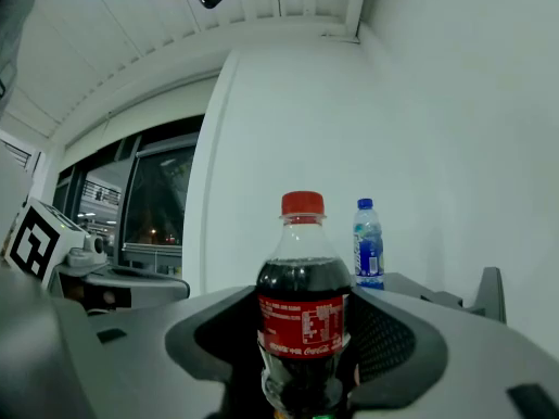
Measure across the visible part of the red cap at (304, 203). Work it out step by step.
Real span ≈ 2.5 cm
Edge pixels: (282, 203), (322, 203)
Apparent span = 322 - 282 = 40 px
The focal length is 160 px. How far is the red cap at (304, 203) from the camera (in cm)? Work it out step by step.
Depth = focal length · real span / apparent span = 160 · 2.5 / 40 = 10.0 cm
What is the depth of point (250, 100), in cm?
76.6
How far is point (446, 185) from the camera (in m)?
0.48
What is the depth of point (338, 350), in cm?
7.5
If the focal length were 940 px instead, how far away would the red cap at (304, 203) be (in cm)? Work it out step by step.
Depth = focal length · real span / apparent span = 940 · 2.5 / 40 = 58.8 cm
